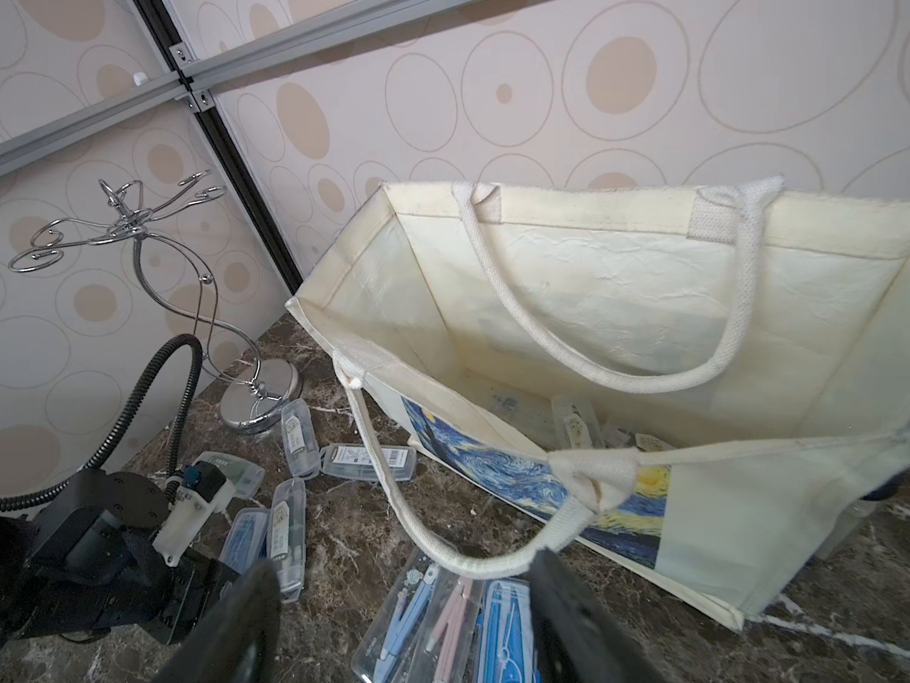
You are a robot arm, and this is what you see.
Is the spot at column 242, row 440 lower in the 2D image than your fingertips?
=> No.
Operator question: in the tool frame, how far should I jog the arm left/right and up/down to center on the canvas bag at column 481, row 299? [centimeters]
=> It's 8 cm to the right and 5 cm down.
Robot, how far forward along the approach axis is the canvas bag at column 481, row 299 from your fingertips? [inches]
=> Close to 13 in.
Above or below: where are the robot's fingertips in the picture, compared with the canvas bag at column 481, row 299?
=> The robot's fingertips appear below the canvas bag at column 481, row 299 in the picture.
